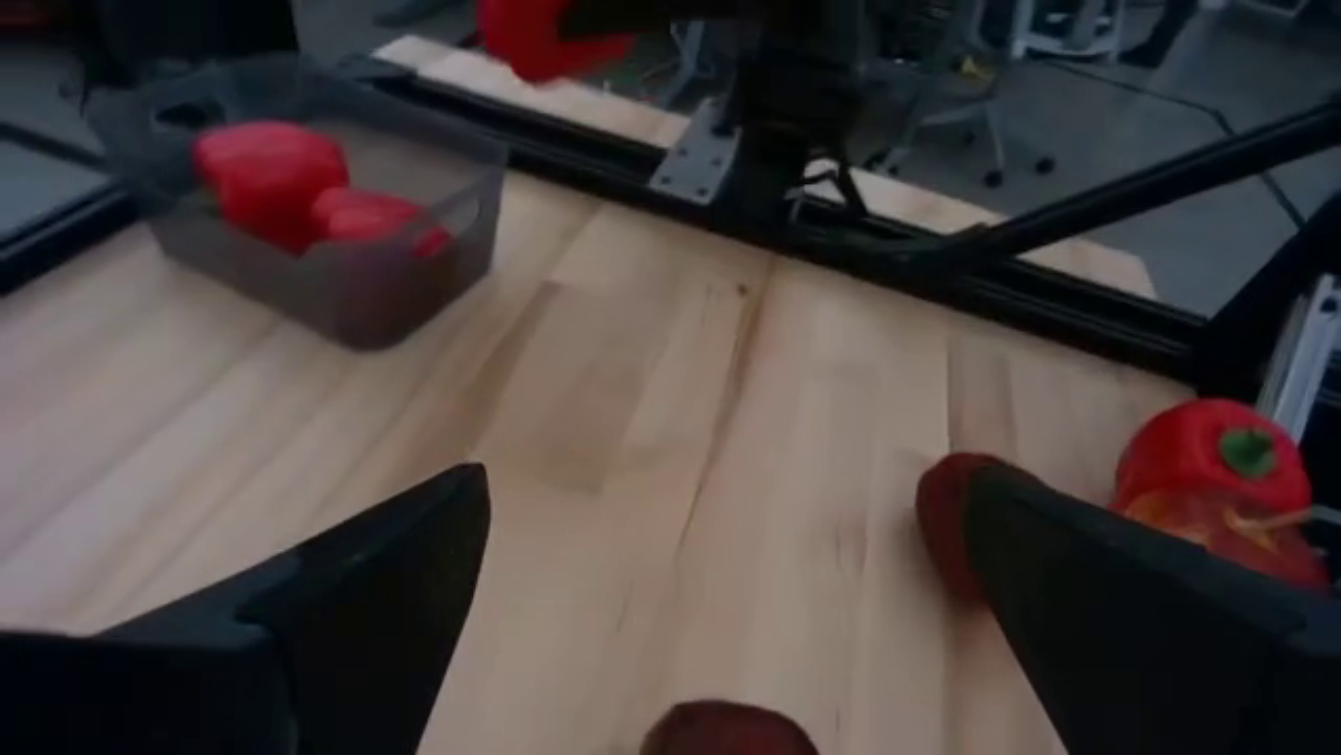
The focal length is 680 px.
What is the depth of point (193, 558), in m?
0.28
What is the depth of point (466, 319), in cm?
41.4
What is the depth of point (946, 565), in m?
0.33
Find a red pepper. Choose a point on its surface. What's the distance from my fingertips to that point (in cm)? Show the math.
Where the fingertips would meet: pixel (738, 502), depth ≈ 11.0 cm
Red pepper: pixel (267, 164), depth ≈ 36.8 cm
Forward = object depth − fingertip depth = 36.8 − 11.0 = 25.8 cm
Right of the fingertips ≈ -23.4 cm
Down from the fingertips ≈ -13.9 cm
Straight-line distance = √(forward² + right² + down²) = √(25.8² + (-23.4)² + (-13.9)²) = 37.5 cm
